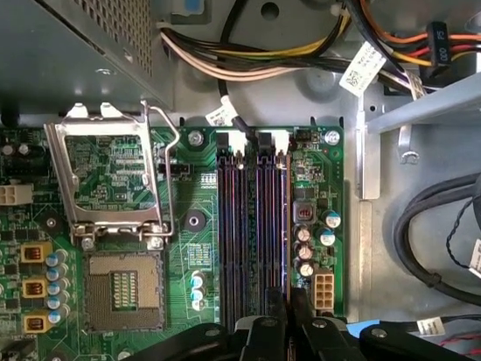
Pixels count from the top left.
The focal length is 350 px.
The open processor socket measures 4.2 cm across.
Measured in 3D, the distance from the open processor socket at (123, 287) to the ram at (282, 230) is 9.1 cm.
